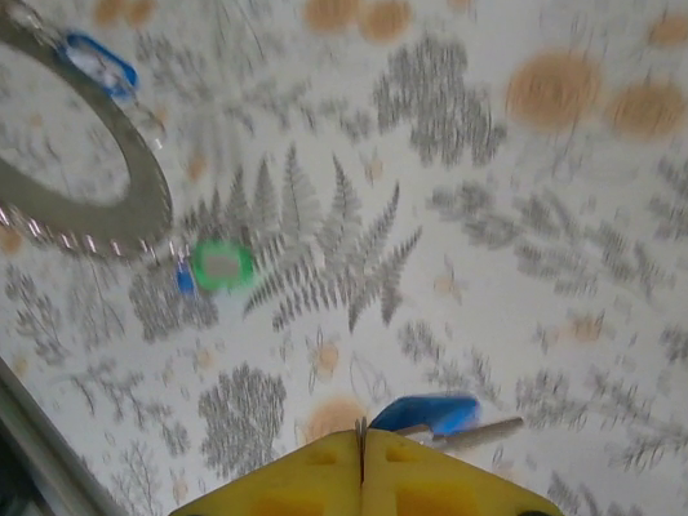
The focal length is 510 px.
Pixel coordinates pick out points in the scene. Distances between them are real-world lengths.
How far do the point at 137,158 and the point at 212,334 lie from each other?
10.6 cm

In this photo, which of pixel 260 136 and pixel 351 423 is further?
pixel 260 136

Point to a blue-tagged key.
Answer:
(427, 414)

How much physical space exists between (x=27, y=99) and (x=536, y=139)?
42.0cm

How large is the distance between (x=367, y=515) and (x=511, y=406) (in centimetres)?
16.5

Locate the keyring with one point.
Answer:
(147, 195)

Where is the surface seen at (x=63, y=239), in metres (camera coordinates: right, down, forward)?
(-0.106, -0.007, 0.192)

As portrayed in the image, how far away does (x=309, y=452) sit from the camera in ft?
0.266

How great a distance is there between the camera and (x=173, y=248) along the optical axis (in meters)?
0.318

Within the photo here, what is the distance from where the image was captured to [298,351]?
26.2cm

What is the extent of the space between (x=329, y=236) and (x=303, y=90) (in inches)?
3.71

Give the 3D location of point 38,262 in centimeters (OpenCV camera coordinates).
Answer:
(-22.8, 0.3, 37.7)

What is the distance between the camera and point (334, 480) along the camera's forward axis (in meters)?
0.071

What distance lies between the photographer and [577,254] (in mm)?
212

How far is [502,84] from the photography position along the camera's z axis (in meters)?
0.245

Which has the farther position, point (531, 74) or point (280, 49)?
point (280, 49)

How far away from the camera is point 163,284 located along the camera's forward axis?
31.5cm

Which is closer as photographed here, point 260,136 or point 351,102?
point 351,102

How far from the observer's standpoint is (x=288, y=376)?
0.856 feet
